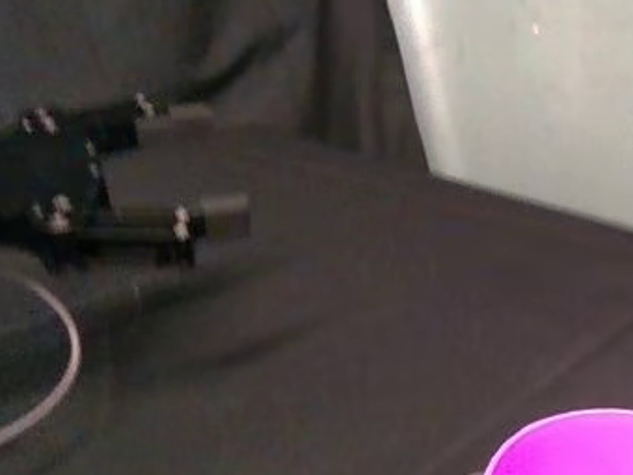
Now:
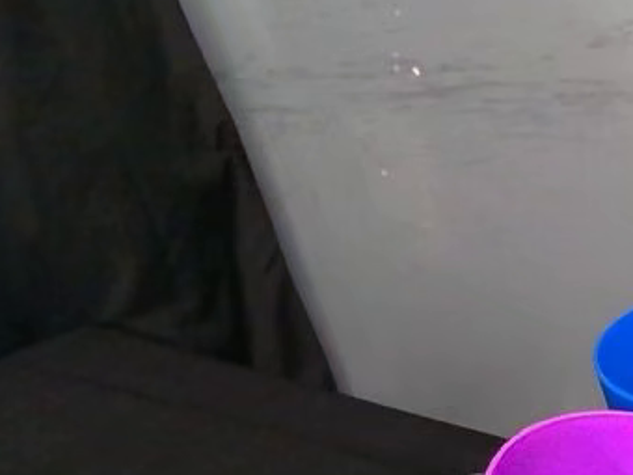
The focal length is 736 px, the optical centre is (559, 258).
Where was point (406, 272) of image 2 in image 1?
[538, 132]
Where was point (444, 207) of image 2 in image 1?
[589, 67]
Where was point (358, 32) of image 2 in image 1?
out of view
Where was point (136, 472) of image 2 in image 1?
[310, 218]
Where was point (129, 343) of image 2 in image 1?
[290, 137]
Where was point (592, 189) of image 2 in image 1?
out of view
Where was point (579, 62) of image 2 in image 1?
out of view
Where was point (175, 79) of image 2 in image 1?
out of view
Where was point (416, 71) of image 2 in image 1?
out of view
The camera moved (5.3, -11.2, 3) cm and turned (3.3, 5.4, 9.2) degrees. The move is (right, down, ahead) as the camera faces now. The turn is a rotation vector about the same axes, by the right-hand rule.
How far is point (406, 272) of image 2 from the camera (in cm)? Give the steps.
Match in image 1: (538, 132)
Lens distortion: small
Corrected for the turn = (538, 132) rotated by (-3.3, -5.4, -9.2) degrees = (452, 185)
Parallax in y = 185 − 272 = -87 px
Pixels from centre = 185 − 258 = -73 px
Depth = (focal length × move down − pixels from centre × move ahead) / parallax = (736 × (-11.2) − (-73) × 3) / (-87) = (-8243.2 − (-219)) / (-87) = -8024.2 / (-87) = 92.2 cm
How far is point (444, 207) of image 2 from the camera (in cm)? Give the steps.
Match in image 1: (589, 67)
Lens distortion: small
Corrected for the turn = (589, 67) rotated by (-3.3, -5.4, -9.2) degrees = (493, 114)
Parallax in y = 114 − 207 = -93 px
Pixels from centre = 114 − 258 = -144 px
Depth = (focal length × move down − pixels from centre × move ahead) / parallax = (736 × (-11.2) − (-144) × 3) / (-93) = (-8243.2 − (-432)) / (-93) = -7811.2 / (-93) = 84.0 cm
